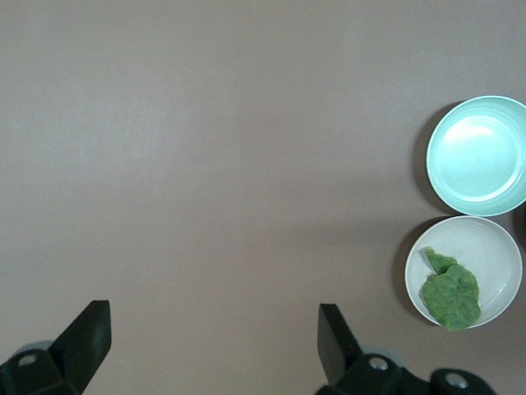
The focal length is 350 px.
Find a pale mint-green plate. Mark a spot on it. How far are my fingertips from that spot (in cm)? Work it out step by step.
Where the fingertips would meet: pixel (215, 320), depth: about 16.4 cm
Pale mint-green plate: pixel (476, 151), depth: about 58.9 cm
Ahead = object depth - fingertip depth = 58.9 - 16.4 = 42.5 cm
Right of the fingertips: about 41.2 cm
Down from the fingertips: about -12.2 cm
Straight-line distance = sqrt(ahead^2 + right^2 + down^2) = sqrt(42.5^2 + 41.2^2 + (-12.2)^2) = 60.4 cm
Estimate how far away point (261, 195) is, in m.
0.606
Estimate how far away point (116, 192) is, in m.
0.607
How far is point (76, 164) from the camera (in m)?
0.603
